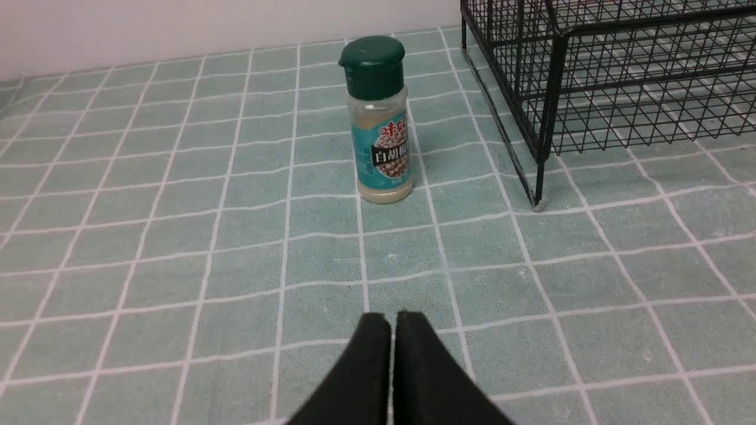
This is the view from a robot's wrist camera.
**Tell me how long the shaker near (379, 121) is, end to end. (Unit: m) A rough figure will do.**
0.11

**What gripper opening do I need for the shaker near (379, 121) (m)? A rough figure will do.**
0.03

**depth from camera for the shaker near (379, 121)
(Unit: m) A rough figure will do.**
0.32

